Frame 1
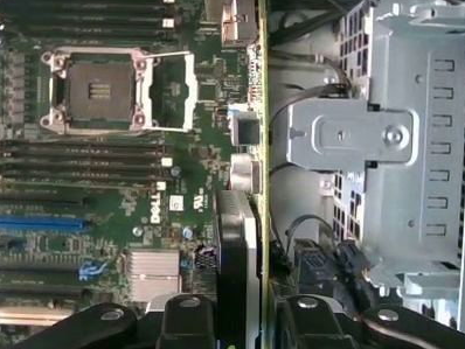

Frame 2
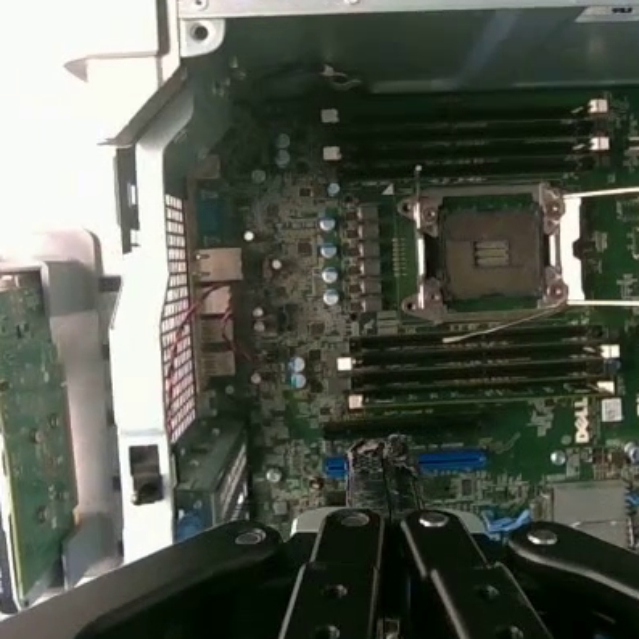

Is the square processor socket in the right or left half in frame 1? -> Left.
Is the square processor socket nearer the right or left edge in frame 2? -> Right.
